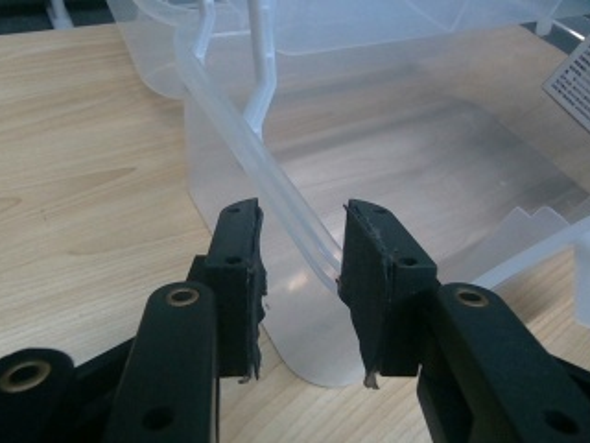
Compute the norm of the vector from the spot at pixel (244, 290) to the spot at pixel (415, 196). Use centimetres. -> 25 centimetres
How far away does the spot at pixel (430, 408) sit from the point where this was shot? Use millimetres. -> 73 millimetres
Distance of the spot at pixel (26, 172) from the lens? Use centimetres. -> 24 centimetres
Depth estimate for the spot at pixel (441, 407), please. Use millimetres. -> 70 millimetres
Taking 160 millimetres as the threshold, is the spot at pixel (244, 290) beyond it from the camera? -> No
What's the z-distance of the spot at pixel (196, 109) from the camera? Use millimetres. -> 208 millimetres
